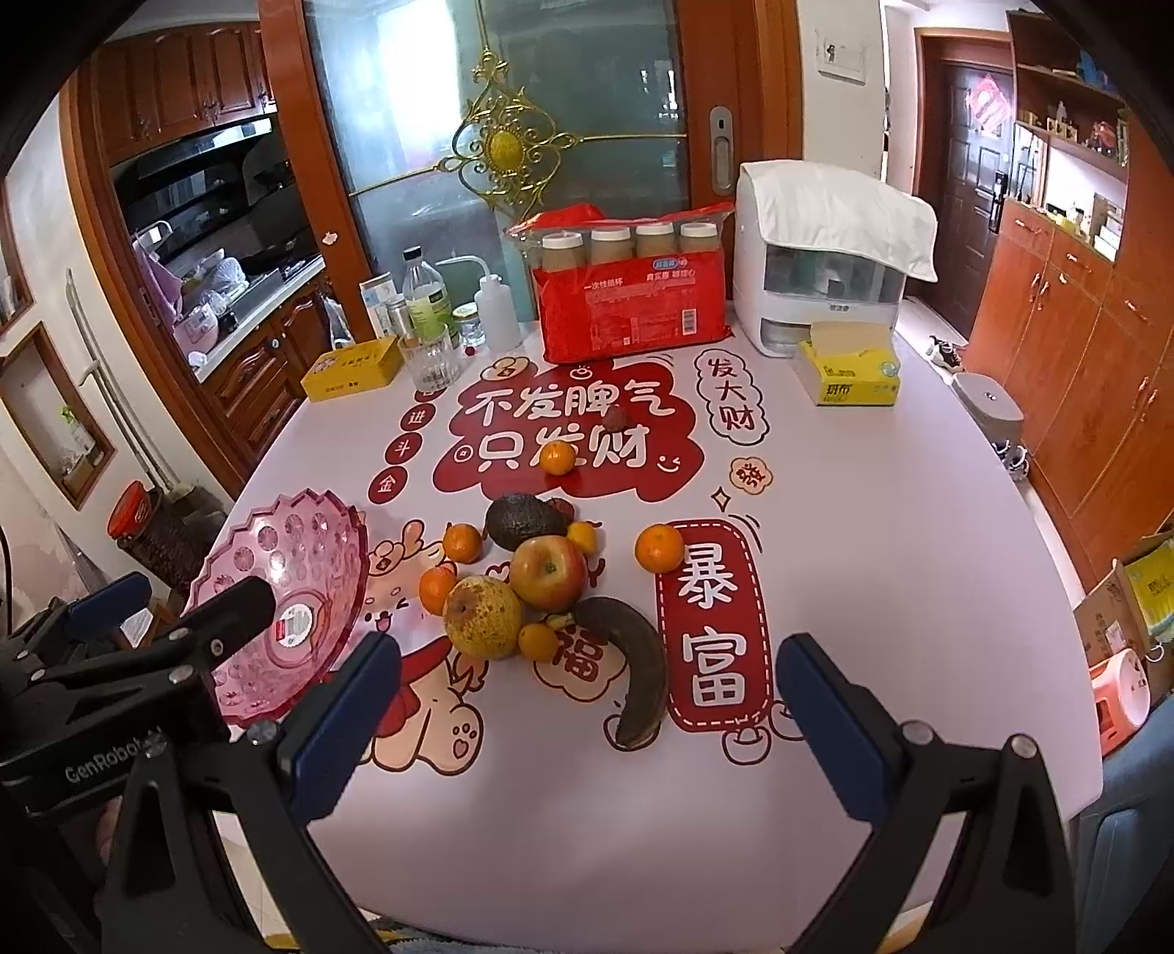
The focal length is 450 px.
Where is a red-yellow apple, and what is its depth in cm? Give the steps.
Pixel: (548, 572)
Opposite edges: (549, 536), (549, 613)
Size in pixels = 613 - 536 = 77 px
True size ≈ 6.6 cm
Distance from the camera = focal length × true size / size in pixels = 450 × 6.6 / 77 = 38.6 cm
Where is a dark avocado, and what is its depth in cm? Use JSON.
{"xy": [524, 521], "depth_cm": 41.4}
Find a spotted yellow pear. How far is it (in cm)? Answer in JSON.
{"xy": [480, 618], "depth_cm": 34.2}
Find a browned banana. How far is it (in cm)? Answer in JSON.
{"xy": [637, 671], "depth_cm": 33.4}
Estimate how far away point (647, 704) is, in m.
0.316
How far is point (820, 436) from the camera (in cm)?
51.4
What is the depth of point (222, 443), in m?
1.083
